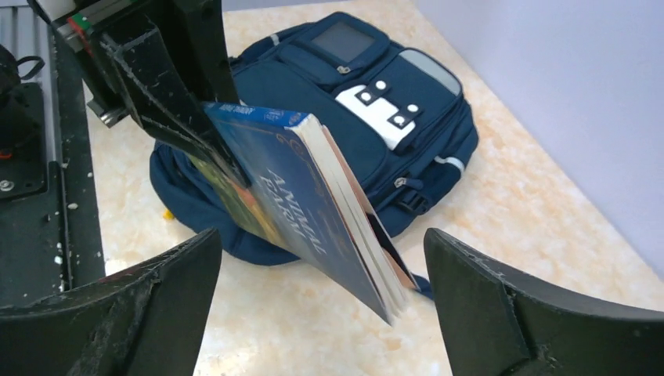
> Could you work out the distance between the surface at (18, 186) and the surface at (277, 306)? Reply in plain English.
The distance is about 34.9 cm.
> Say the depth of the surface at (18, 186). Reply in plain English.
Depth: 40.8 cm.
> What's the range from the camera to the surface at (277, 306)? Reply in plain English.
It's 39.1 cm away.
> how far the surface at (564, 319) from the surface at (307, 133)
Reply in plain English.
Roughly 9.7 cm.
